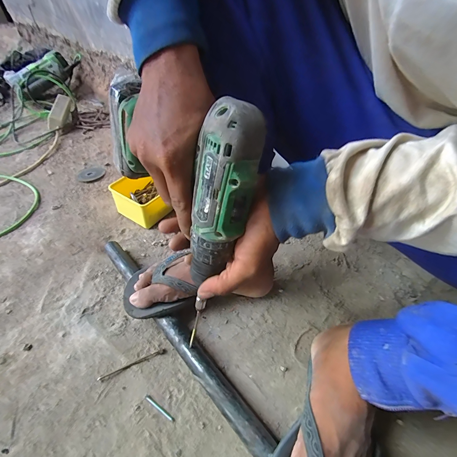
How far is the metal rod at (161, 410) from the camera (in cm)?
36.4
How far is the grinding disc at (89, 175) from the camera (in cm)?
74.6
